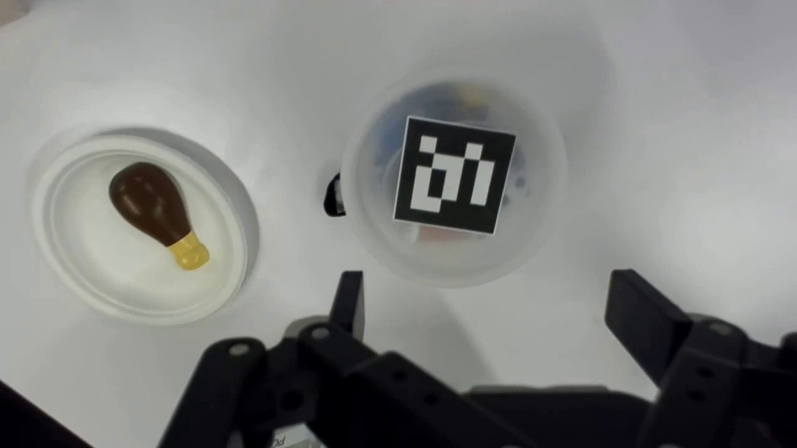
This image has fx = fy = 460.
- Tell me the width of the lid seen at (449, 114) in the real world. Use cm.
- 12.1cm
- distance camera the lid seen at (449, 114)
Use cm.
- 23.5cm
